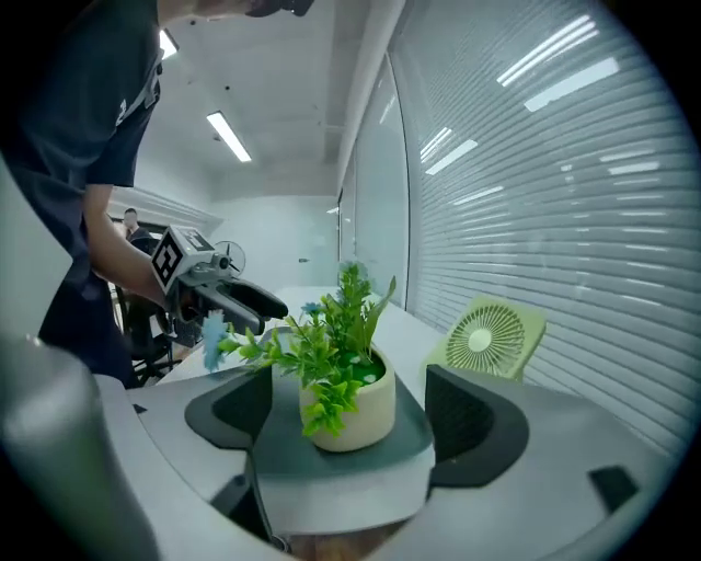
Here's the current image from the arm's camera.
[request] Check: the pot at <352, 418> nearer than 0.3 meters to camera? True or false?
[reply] True.
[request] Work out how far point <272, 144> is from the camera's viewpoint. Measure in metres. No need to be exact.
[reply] 2.5 meters.
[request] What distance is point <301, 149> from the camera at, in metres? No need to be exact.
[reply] 2.9 meters.
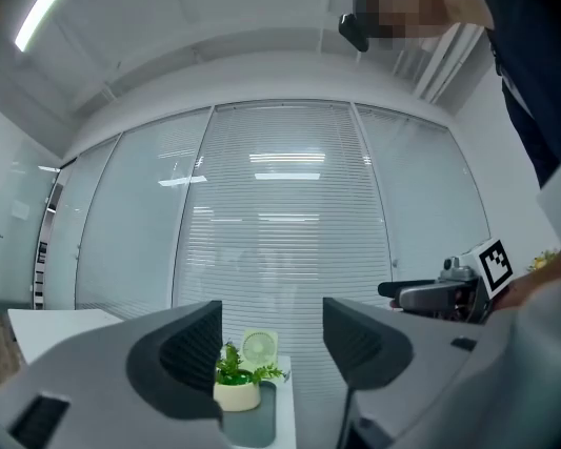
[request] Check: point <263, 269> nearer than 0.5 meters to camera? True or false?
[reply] False.
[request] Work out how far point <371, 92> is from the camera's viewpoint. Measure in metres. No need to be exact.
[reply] 1.0 meters.
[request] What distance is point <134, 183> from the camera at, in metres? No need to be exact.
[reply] 0.8 meters.
